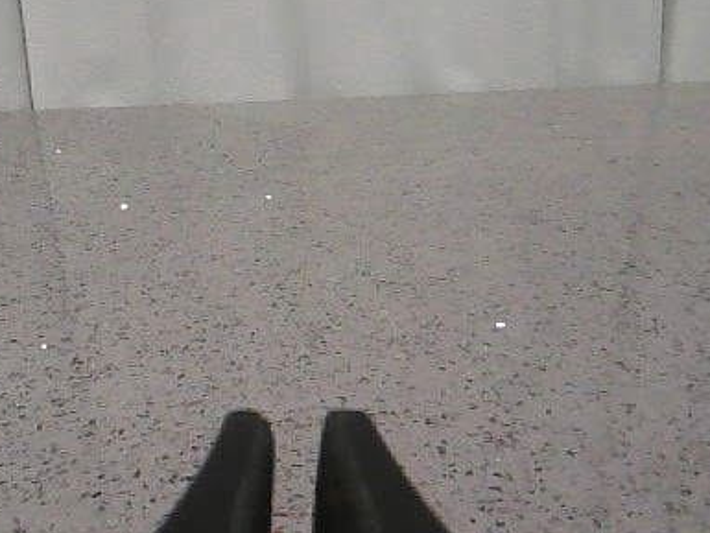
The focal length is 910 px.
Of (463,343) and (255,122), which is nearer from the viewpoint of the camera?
(463,343)

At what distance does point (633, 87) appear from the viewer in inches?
24.92

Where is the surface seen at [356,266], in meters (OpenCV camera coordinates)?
(0.001, 0.000, 0.381)

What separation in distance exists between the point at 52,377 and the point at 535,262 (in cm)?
19.8

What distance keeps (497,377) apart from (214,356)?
0.096m

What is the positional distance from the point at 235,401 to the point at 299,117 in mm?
323

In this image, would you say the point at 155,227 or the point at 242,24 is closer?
the point at 155,227

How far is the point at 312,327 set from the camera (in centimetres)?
33.5

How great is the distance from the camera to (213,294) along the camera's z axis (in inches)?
14.15

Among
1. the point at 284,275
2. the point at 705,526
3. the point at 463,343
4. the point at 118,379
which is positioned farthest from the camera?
the point at 284,275

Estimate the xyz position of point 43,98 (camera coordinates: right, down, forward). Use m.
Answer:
(-0.213, -0.115, 0.607)

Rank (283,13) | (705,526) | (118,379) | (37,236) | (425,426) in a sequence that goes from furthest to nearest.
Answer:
1. (283,13)
2. (37,236)
3. (118,379)
4. (425,426)
5. (705,526)

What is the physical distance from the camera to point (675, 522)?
0.245 m

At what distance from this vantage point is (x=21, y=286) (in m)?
0.367

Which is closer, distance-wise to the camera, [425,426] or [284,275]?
[425,426]

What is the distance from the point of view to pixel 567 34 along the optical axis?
0.640 meters

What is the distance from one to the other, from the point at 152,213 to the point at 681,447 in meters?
0.265

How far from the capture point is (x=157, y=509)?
246 mm

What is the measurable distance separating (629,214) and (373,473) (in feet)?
1.177

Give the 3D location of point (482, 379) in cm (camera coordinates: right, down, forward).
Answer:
(4.1, 3.7, 30.4)

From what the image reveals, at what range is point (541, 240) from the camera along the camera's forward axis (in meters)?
0.405

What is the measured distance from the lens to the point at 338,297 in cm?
35.6

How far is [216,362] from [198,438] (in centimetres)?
4.3
